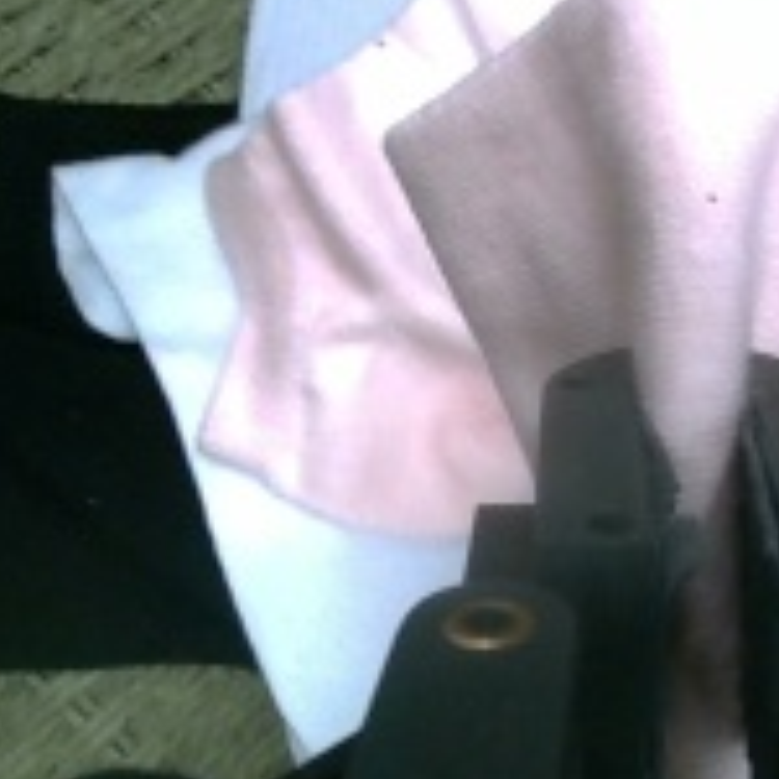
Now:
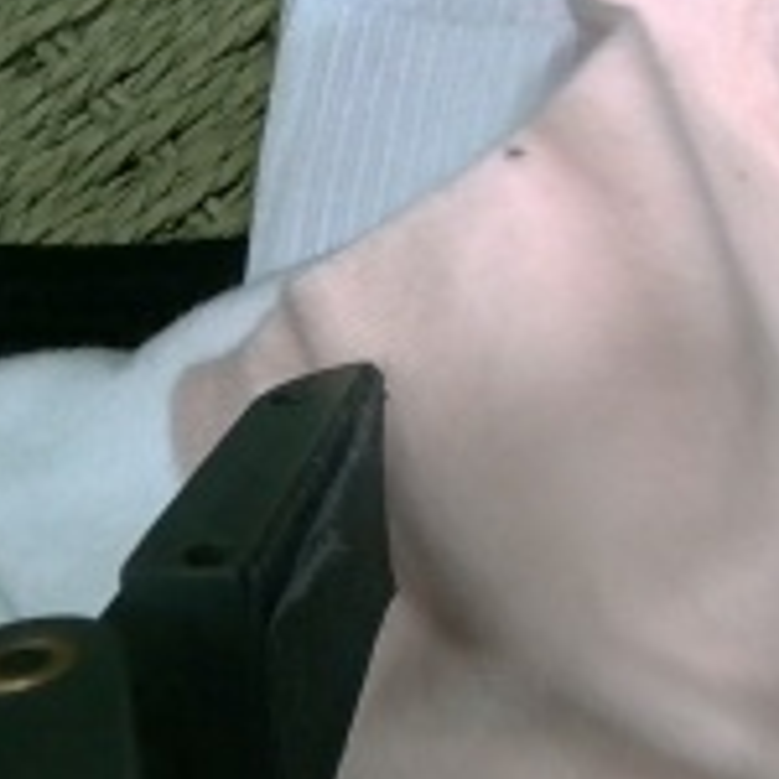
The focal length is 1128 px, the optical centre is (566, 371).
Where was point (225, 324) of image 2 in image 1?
[230, 137]
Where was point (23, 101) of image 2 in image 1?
[96, 18]
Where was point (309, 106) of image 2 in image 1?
[274, 23]
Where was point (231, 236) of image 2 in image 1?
[226, 102]
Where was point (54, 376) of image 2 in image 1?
[135, 167]
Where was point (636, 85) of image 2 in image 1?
[447, 3]
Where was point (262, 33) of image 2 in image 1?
out of view
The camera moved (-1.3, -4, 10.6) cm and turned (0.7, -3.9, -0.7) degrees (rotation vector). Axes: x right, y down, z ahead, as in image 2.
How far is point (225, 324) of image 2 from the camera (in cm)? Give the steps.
Match in image 1: (230, 137)
Lens distortion: small
Corrected for the turn = (230, 137) rotated by (-0.7, 3.9, 0.7) degrees = (315, 152)
Shift in y = 152 - 324 = -172 px
Pixels from centre = 152 - 371 = -219 px
Depth = (focal length * move down - pixels from centre * move ahead) / shift = (1128 * (-4) - (-219) * 10.6) / (-172) = (-4512 - (-2321.4)) / (-172) = -2190.6 / (-172) = 12.7 cm
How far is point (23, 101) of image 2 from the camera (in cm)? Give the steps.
Match in image 1: (96, 18)
Lens distortion: small
Corrected for the turn = (96, 18) rotated by (-0.7, 3.9, 0.7) degrees = (189, 37)
Shift in x = 189 - 23 = 166 px
Pixels from centre = 189 - 566 = -377 px
Depth = (focal length * move right - pixels from centre * move ahead) / shift = (1128 * (-1.3) - (-377) * 10.6) / 166 = (-1466.4 - (-3996.2)) / 166 = 2529.8 / 166 = 15.2 cm
